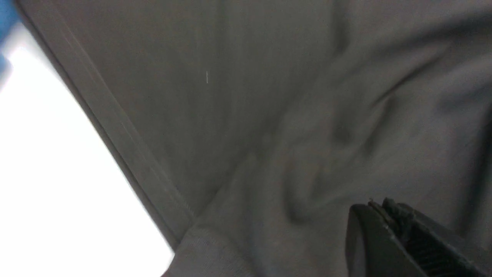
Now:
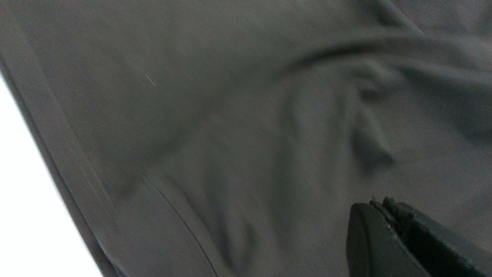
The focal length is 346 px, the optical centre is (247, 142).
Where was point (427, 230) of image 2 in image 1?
on the gripper
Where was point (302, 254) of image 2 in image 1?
hidden
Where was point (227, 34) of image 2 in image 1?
[292, 33]
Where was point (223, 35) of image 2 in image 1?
[287, 35]
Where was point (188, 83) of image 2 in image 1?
[261, 90]
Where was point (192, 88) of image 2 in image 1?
[266, 94]
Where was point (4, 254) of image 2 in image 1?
[132, 265]
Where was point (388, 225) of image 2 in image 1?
on the gripper
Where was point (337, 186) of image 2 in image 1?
[422, 173]
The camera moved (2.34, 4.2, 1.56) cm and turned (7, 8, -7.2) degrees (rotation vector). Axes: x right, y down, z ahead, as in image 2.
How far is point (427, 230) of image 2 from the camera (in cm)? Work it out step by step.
Same point in image 1: it moves with the camera, so can't triangulate
Depth ≈ 9.8 cm
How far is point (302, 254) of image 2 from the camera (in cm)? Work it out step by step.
Same point in image 1: hidden, so can't triangulate
Depth ≈ 26.2 cm
